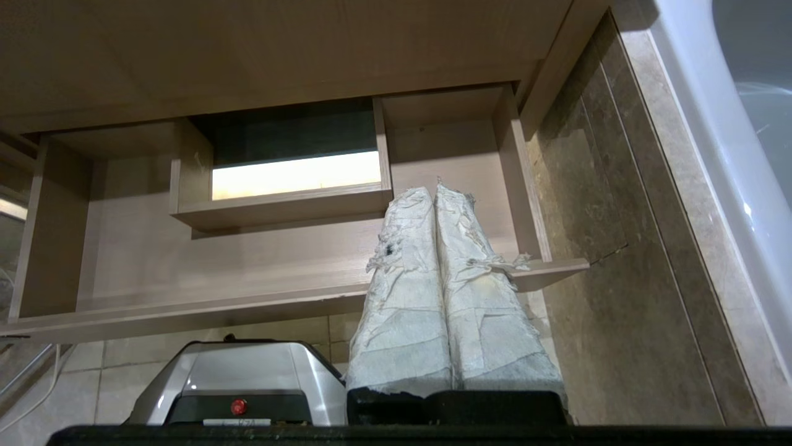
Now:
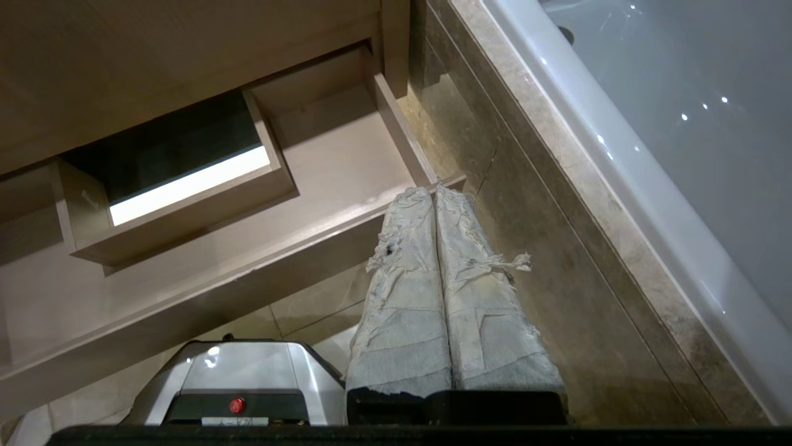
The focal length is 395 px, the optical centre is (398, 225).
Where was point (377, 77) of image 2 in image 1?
[514, 122]
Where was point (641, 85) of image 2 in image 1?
out of view
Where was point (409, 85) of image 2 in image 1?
[536, 133]
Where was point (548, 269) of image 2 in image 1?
[646, 389]
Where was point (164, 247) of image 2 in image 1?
[252, 228]
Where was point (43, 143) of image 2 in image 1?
[180, 104]
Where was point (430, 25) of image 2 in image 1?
[593, 88]
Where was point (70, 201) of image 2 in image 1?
[184, 162]
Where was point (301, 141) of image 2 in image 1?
[411, 161]
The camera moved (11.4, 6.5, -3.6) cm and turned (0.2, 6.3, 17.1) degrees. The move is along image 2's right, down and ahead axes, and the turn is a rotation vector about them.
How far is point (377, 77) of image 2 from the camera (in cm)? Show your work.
Match in image 1: (514, 122)
Lens distortion: small
Corrected for the turn = (514, 122) rotated by (-0.2, -6.3, -17.1) degrees = (435, 103)
Shift in x = 435 − 377 = 58 px
Pixels from centre = 435 − 398 = 37 px
Depth = (focal length × move right − pixels from centre × move ahead) / shift = (395 × 11.4 − 37 × (-3.6)) / 58 = (4503 − (-133.2)) / 58 = 4636.2 / 58 = 79.9 cm
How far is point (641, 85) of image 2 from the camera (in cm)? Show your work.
Match in image 1: out of view, so can't triangulate
Depth ≈ 93.8 cm
